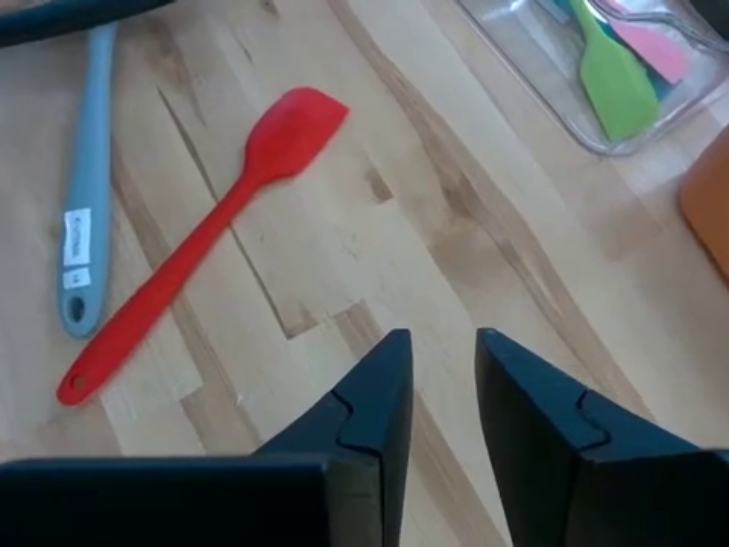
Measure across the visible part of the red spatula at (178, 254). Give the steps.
Actual size ≈ 20.0 cm
Opposite edges: (61, 381), (326, 96)
Size in pixels = √((326 - 61)² + (381 - 96)²) = 389 px
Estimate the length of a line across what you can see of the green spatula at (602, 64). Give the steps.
Actual size ≈ 3.3 cm
Opposite edges: (580, 75), (630, 53)
Size in pixels = √((630 - 580)² + (75 - 53)²) = 55 px
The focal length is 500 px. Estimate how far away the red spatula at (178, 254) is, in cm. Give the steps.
Distance = focal length × actual size / size in pixels = 500 × 20.0 / 389 = 25.7 cm
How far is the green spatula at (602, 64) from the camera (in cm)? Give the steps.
Distance = focal length × actual size / size in pixels = 500 × 3.3 / 55 = 30.0 cm
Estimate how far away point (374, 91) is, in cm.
30.0
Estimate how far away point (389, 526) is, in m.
0.066
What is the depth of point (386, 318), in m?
0.256
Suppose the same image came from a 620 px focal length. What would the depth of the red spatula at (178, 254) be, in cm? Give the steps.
Distance = focal length × actual size / size in pixels = 620 × 20.0 / 389 = 31.9 cm
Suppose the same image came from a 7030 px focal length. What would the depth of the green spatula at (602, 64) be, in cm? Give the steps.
Distance = focal length × actual size / size in pixels = 7030 × 3.3 / 55 = 421.8 cm
